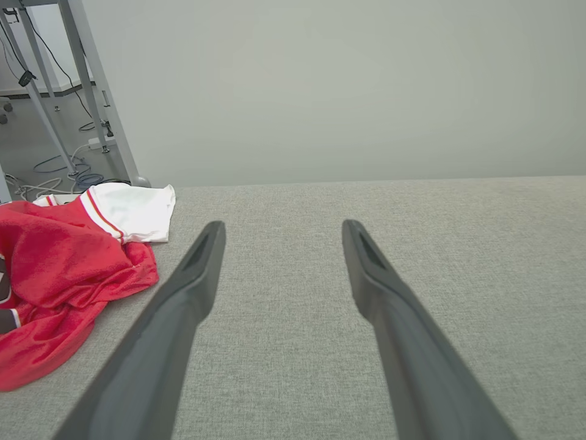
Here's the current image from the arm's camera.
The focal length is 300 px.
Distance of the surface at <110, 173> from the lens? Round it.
Depth: 50 inches.
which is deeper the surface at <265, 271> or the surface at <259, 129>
I'd go with the surface at <259, 129>.
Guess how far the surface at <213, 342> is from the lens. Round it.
Estimated at 10 inches.
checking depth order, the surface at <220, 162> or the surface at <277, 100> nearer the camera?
The nearer one is the surface at <277, 100>.
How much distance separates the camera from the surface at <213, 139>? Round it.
Approximately 26 inches.
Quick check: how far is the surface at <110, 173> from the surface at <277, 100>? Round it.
41 inches
